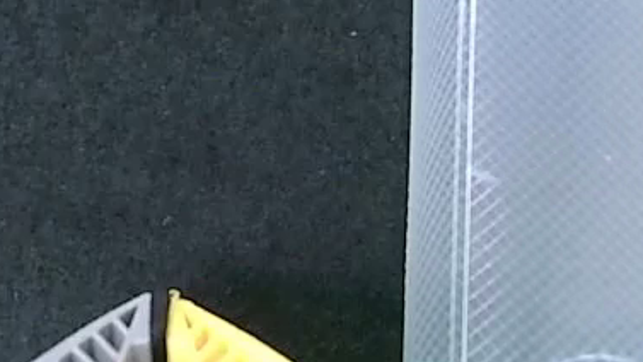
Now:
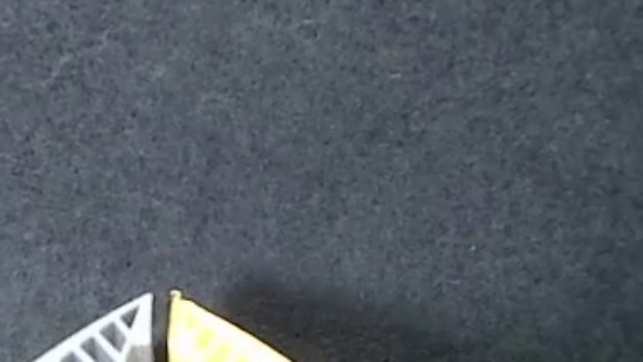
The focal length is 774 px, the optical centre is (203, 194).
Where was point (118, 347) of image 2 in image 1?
on the gripper
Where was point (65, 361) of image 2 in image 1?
on the gripper
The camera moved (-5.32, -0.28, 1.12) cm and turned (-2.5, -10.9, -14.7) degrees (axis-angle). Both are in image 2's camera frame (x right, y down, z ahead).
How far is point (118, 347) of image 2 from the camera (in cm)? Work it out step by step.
Match in image 1: it moves with the camera, so can't triangulate
Estimated depth: about 11.9 cm
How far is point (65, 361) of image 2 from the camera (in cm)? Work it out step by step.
Match in image 1: it moves with the camera, so can't triangulate
Estimated depth: about 11.1 cm
